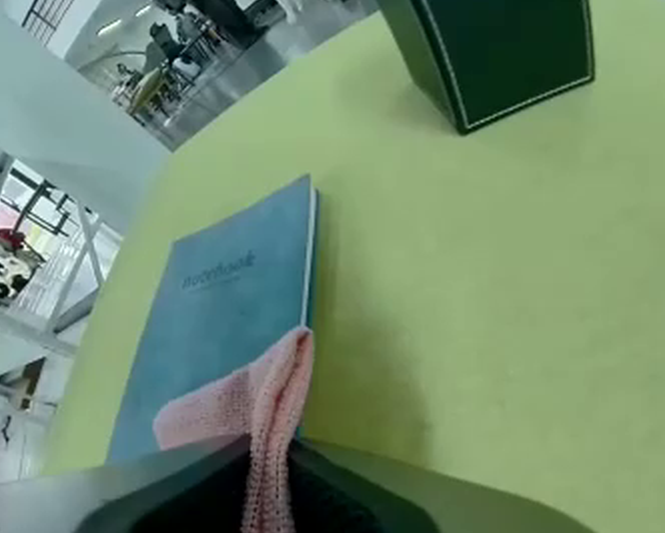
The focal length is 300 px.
Of the two, the spot at (333, 435) and the notebook at pixel (223, 289), which is closest to the camera? -> The spot at (333, 435) is the nearer one.
Which object, the spot at (105, 41) or the spot at (265, 477), has more distance to the camera? -> The more distant is the spot at (105, 41).
What's the depth to the spot at (99, 383), in centimetres? No need to be exact. -> Looks like 22 centimetres.
Camera distance of the cloth at pixel (267, 467), in centimetres? No need to be exact. -> Close to 8 centimetres.
The spot at (181, 463) closer than 3 centimetres to the lens? Reply YES or NO. -> NO
Say whether the spot at (305, 469) sits closer to the lens than the spot at (391, 203) does. Reply YES or NO. -> YES
How far would I have to move to get from the spot at (391, 203) to the cloth at pixel (267, 467) in a straight line, in centimetres? No need to be exact. -> Estimated: 13 centimetres.
